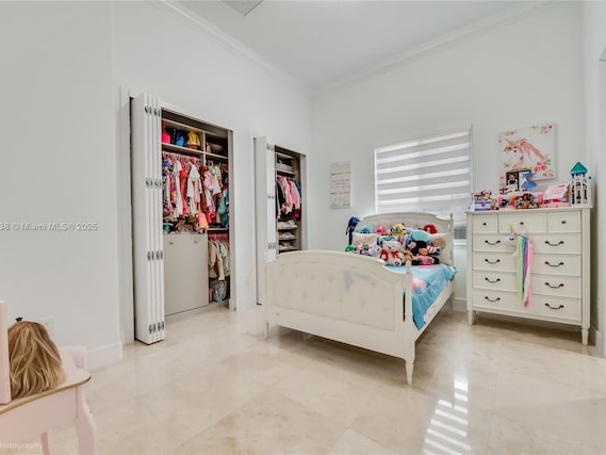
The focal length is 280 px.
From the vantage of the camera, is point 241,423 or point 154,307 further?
point 154,307

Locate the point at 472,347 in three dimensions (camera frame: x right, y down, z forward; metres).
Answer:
(1.36, 0.96, 2.28)

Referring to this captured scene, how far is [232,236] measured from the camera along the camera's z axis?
11.1 ft

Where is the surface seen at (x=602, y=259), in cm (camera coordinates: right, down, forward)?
(222, 24, 212)

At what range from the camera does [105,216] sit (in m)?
2.09

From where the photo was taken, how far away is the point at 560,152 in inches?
109

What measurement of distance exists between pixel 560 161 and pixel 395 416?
2.91 meters

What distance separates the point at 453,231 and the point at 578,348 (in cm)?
142

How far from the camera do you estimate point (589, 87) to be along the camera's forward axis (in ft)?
8.14

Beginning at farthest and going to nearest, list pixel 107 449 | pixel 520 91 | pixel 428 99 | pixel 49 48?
pixel 428 99
pixel 520 91
pixel 49 48
pixel 107 449

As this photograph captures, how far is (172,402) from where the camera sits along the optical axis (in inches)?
62.7

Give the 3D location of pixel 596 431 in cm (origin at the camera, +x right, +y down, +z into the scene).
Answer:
(138, 95, 134)

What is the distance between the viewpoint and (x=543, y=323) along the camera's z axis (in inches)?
110

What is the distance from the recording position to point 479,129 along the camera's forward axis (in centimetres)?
319

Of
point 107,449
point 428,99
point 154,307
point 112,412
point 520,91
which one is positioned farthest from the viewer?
point 428,99

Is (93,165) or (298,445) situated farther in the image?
(93,165)

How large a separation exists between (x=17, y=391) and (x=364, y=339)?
1.70 m

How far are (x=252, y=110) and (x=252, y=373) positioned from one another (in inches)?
121

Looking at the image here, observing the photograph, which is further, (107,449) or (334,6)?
(334,6)

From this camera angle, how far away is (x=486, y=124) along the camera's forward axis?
3.16m

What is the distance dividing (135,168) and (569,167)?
13.2ft

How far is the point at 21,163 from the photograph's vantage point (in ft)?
5.64

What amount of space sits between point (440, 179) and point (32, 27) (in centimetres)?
382
